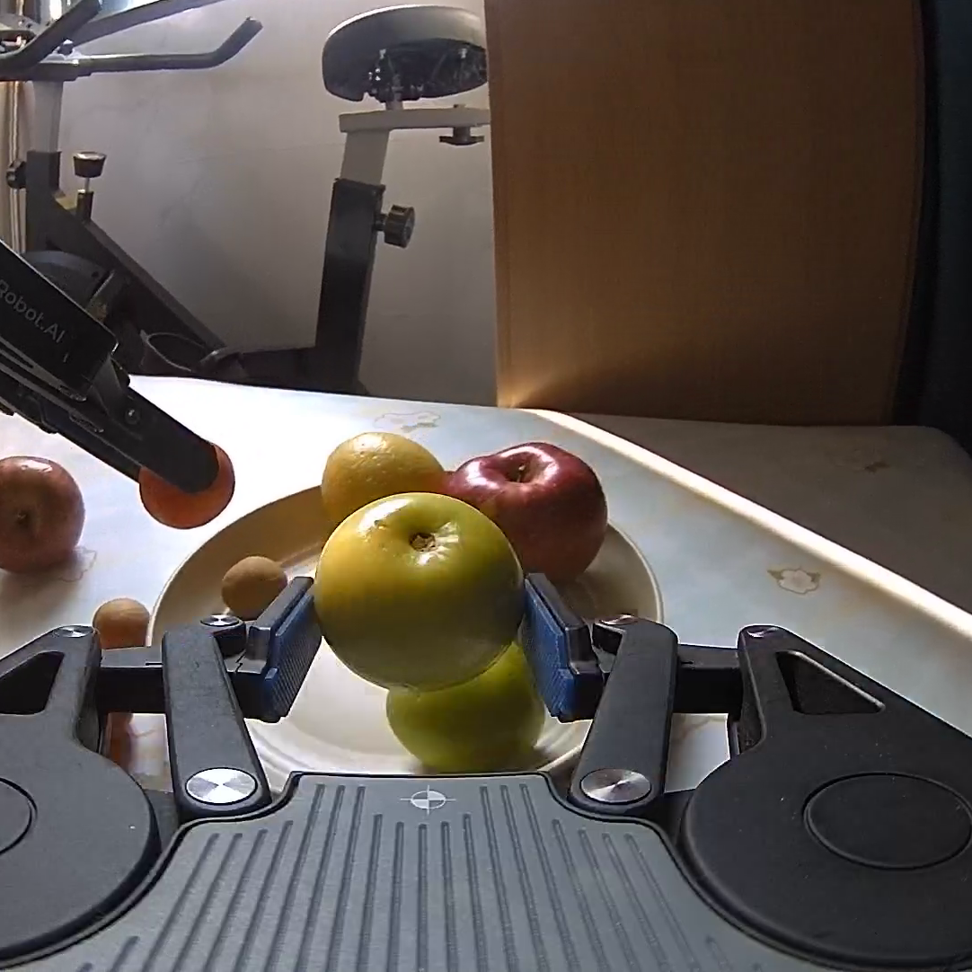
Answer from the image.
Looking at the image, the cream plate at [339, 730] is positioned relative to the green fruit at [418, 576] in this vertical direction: down.
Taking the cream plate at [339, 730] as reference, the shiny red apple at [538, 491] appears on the right side in the photo.
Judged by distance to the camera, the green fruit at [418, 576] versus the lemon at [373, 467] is closer.
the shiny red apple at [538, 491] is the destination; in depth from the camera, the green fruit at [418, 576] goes farther
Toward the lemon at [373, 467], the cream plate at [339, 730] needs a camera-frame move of 0.8 cm to the right, 8.8 cm up and 7.0 cm forward.
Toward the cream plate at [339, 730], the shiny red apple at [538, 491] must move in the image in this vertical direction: down.
